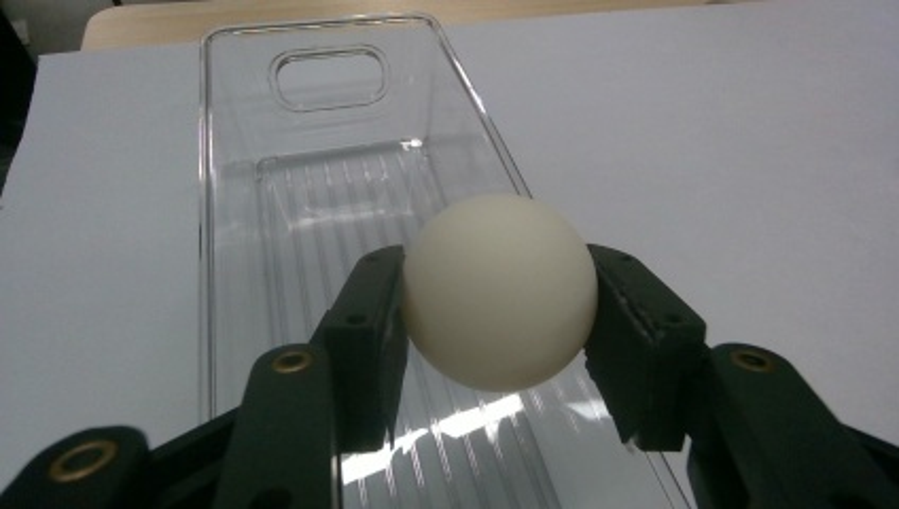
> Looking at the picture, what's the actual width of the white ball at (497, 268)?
Approximately 32 mm
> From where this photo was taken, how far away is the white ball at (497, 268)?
Approximately 70 mm
